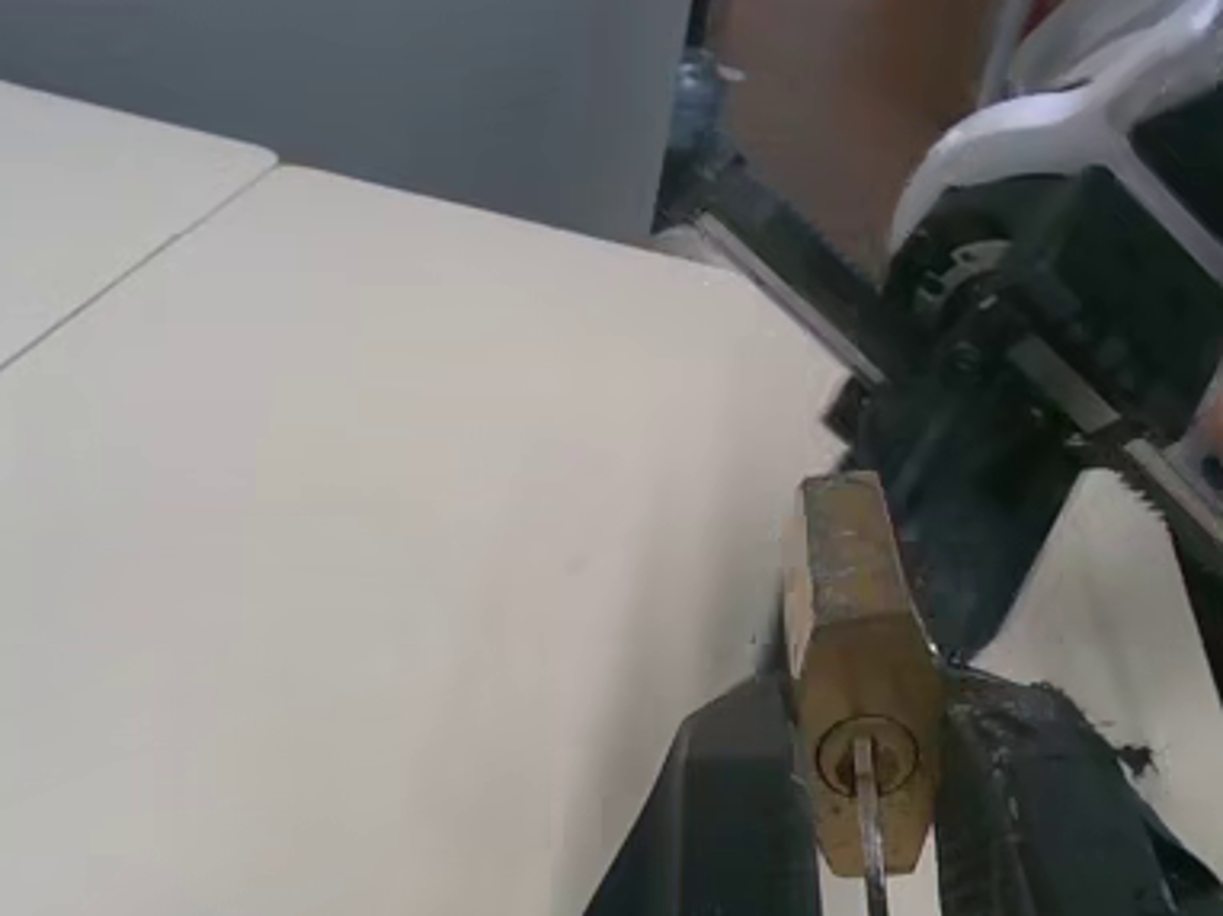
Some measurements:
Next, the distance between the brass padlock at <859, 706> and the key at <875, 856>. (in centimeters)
1.1 centimeters.
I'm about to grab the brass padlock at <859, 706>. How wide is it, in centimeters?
1.1 centimeters.
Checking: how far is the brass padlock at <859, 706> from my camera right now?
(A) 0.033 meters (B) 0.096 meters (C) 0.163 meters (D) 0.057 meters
(B) 0.096 meters
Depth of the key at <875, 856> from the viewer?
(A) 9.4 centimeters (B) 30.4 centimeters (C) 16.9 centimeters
(A) 9.4 centimeters
